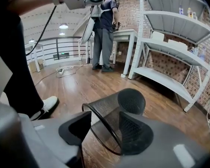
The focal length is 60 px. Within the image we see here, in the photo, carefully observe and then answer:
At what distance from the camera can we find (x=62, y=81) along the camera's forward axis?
65.2 centimetres

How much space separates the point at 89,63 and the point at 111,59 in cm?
73.1

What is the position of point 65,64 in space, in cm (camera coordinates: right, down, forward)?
(-120.5, -60.9, 150.4)

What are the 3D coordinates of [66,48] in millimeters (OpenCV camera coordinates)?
(-1587, -1452, 1875)

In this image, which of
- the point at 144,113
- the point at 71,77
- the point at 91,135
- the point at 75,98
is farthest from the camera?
the point at 71,77

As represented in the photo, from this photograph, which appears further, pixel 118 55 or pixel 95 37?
pixel 118 55

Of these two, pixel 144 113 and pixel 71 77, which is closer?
pixel 144 113

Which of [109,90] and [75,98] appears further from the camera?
[109,90]

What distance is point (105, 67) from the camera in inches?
39.85

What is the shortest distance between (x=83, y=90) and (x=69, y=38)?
8.503ft

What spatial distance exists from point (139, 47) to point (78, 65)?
4.332 feet

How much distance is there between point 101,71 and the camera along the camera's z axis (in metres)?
1.01

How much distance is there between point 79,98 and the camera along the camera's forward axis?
1.436ft

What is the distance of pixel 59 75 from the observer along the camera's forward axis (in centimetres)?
78.9

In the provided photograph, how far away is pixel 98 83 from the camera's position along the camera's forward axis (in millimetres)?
652

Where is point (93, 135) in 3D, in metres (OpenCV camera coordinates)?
(-0.056, 0.255, 0.222)

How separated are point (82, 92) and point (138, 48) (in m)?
0.83

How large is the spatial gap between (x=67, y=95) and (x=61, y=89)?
141 millimetres

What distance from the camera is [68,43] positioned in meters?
1.81

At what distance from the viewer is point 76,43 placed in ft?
6.49

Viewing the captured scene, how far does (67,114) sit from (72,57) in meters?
2.63

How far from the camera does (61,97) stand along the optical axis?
415mm

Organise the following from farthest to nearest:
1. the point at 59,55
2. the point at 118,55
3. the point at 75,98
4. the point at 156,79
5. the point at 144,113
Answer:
the point at 59,55 > the point at 118,55 > the point at 156,79 > the point at 75,98 > the point at 144,113
